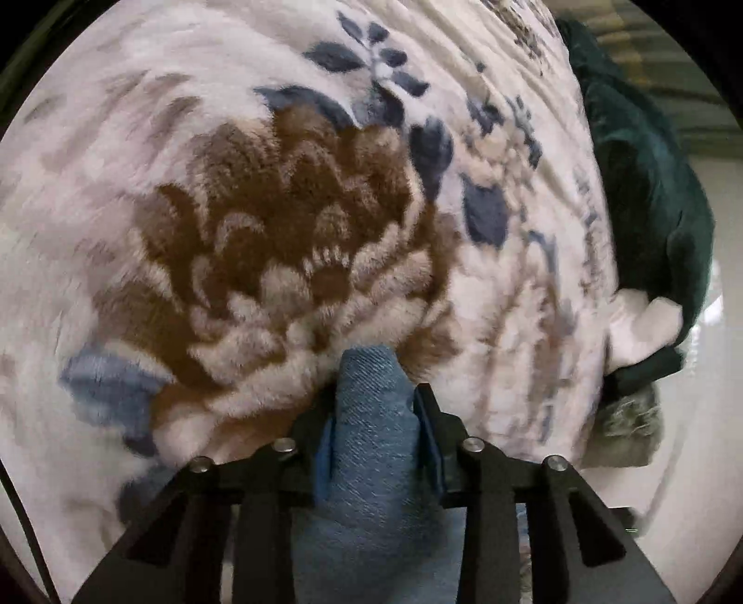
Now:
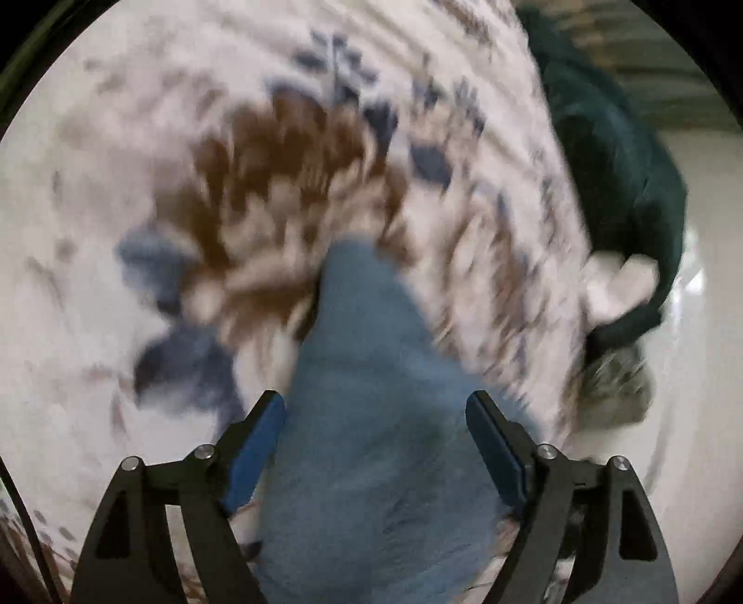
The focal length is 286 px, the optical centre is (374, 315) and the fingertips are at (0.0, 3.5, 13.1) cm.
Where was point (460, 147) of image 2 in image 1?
[517, 185]
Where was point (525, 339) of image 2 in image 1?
[554, 403]
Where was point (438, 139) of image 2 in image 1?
[495, 175]
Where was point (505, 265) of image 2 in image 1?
[547, 328]
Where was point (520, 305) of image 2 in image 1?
[556, 369]
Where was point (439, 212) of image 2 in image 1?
[491, 278]
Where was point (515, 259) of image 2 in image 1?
[558, 317]
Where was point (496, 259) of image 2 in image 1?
[541, 326]
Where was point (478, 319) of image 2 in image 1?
[513, 399]
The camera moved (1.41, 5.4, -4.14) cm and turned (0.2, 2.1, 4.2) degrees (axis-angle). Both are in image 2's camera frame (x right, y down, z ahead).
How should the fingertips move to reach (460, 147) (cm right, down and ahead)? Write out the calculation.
Same point in image 1: (517, 185)
Lens distortion: too large to triangulate
Depth by eye ≈ 23.5 cm
Right of the camera ≈ 8.4 cm
Down from the camera ≈ -16.4 cm
Offset = (right, down, depth) - fingertips = (8.4, -16.4, 23.5) - (0.0, 3.5, 13.1) = (8.4, -19.9, 10.4) cm
Between the fingers? no
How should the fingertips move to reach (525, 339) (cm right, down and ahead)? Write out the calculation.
Same point in image 1: (554, 403)
Lens distortion: too large to triangulate
Depth by eye ≈ 30.5 cm
Right of the camera ≈ 18.0 cm
Down from the camera ≈ 2.9 cm
Offset = (right, down, depth) - fingertips = (18.0, 2.9, 30.5) - (0.0, 3.5, 13.1) = (18.0, -0.6, 17.4) cm
Between the fingers? no
